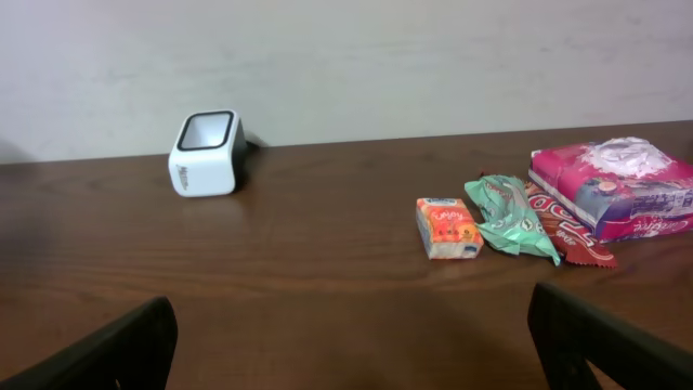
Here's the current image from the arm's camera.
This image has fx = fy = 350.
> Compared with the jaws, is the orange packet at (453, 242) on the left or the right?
Right.
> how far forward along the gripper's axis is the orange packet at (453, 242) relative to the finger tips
22 cm.
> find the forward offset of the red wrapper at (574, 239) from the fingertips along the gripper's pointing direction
21 cm.
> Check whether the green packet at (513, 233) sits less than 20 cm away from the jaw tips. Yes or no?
No.
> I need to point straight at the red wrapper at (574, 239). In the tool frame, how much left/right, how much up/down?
Right: 21 cm, then down: 10 cm.
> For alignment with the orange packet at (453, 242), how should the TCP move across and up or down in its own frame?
Right: 10 cm, then down: 11 cm.
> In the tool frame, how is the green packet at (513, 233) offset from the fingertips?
Right: 16 cm, then down: 10 cm, then forward: 22 cm.
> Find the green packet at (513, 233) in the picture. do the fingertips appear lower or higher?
Lower.
